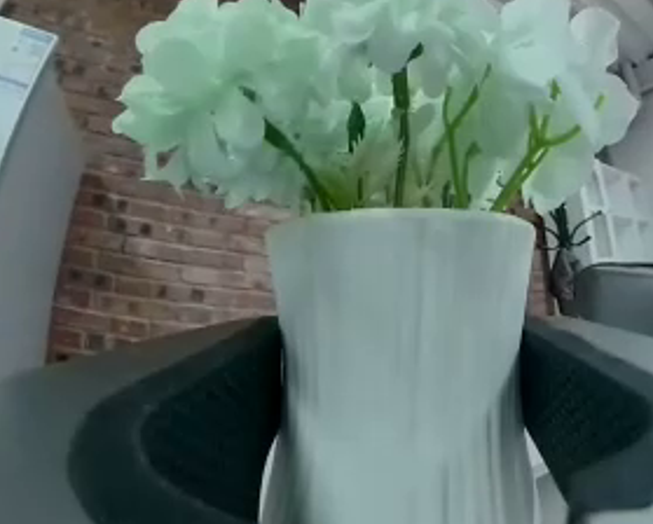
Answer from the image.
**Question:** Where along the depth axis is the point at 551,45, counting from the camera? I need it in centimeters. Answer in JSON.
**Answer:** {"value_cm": 5.8}

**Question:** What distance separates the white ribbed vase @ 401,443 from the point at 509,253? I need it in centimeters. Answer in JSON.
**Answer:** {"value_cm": 4.5}

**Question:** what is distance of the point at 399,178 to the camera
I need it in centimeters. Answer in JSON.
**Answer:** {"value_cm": 7.3}

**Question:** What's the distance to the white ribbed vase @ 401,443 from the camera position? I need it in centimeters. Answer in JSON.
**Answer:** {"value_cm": 7.0}

